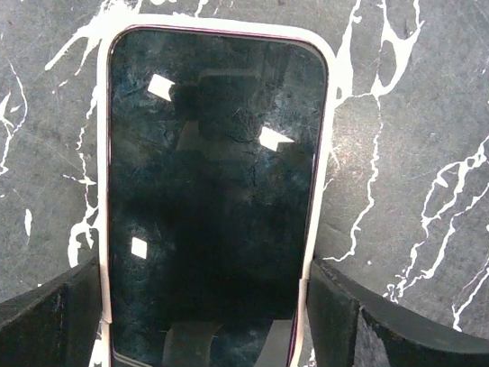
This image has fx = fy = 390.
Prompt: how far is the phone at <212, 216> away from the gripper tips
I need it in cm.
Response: 2.5 centimetres

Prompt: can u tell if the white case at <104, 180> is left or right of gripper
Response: left

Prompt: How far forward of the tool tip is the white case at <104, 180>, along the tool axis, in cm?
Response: 1.2 centimetres

